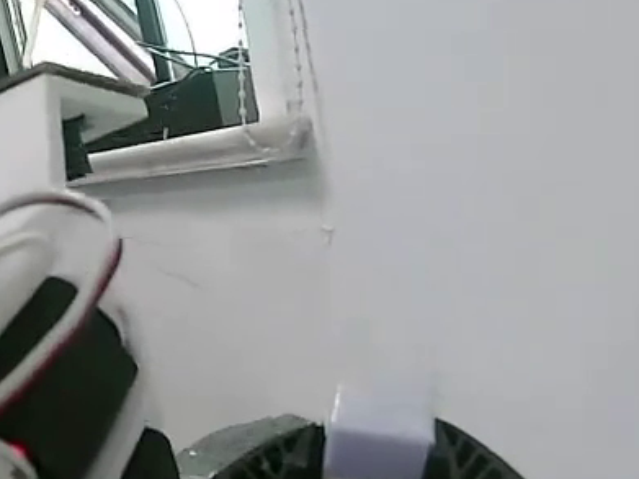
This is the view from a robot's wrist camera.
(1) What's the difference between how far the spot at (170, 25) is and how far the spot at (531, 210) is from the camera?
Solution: Subtracting the depth of the spot at (531, 210) from that of the spot at (170, 25) gives 51.0 centimetres.
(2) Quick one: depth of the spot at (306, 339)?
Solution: The spot at (306, 339) has a depth from the camera of 57.3 centimetres.
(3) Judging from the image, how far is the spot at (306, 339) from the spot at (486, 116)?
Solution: Between the spot at (306, 339) and the spot at (486, 116), the distance is 24.1 centimetres.
